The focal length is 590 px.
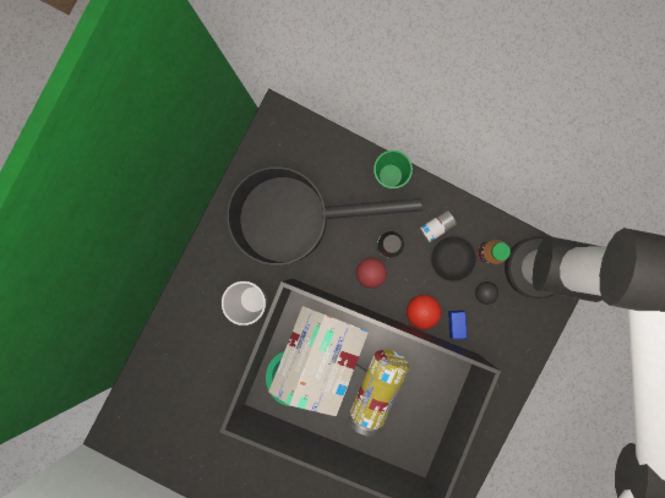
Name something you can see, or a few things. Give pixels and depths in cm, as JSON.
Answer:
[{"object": "cup", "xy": [244, 302], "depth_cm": 111.7}, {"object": "ball", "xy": [486, 293], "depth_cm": 105.9}, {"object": "box", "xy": [317, 362], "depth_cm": 94.3}]

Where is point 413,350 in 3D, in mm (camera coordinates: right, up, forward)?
(153, -191, 1102)

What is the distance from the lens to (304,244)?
1114 millimetres

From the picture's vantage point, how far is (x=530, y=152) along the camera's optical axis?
1.701 meters

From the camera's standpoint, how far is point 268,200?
44.03 inches

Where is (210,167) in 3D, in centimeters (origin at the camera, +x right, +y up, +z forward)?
(-27.4, 18.4, 135.0)

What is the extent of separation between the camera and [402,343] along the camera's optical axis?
3.619ft

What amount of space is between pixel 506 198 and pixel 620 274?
1108 millimetres

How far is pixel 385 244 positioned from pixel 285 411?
380 mm

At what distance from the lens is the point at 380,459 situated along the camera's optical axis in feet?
3.611

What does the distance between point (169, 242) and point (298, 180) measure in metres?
0.395

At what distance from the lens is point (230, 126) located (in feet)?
4.421

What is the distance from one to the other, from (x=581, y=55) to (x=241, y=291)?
1.252m

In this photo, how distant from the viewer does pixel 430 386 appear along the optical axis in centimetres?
109.9

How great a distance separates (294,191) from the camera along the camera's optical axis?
1.116 metres
